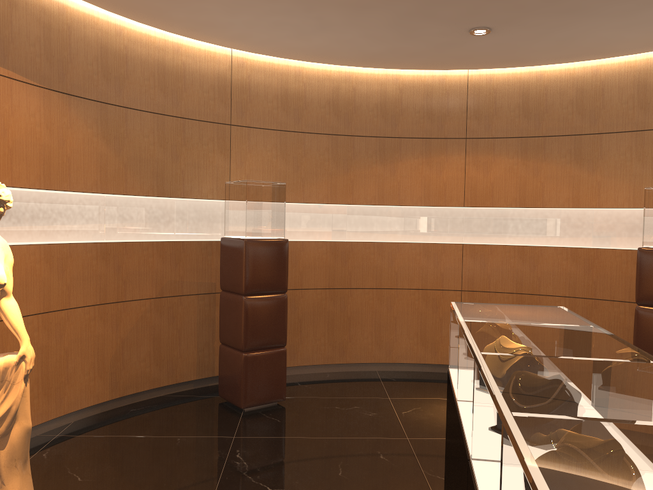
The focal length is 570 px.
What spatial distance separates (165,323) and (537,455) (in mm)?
4586

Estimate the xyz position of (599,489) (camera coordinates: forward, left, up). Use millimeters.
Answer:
(930, -448, -401)

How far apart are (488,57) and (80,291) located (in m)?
4.32

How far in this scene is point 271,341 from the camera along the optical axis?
499 centimetres

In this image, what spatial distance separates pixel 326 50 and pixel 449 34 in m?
1.20

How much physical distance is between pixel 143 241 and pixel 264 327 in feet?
4.34

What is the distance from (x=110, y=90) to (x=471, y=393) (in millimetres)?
3997

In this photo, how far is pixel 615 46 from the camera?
5.15m

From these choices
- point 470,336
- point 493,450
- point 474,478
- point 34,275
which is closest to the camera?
point 493,450

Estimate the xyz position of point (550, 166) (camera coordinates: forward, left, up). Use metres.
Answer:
(5.90, -2.33, 0.82)

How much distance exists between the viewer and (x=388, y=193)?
6222mm

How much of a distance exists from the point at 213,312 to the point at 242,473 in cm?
212

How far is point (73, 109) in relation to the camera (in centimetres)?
440

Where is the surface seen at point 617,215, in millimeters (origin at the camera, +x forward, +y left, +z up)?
(5593, -2879, 287)

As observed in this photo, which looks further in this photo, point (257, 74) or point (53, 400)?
point (257, 74)

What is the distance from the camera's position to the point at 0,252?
2.97m

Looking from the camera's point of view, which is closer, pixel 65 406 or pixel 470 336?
pixel 470 336

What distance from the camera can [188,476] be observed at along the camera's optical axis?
12.0ft

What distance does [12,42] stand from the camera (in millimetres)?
3891

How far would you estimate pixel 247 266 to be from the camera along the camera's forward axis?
4812mm

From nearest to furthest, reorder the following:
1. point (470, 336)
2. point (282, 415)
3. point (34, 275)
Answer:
point (470, 336), point (34, 275), point (282, 415)

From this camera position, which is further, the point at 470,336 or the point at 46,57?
the point at 46,57

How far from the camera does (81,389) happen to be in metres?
4.57
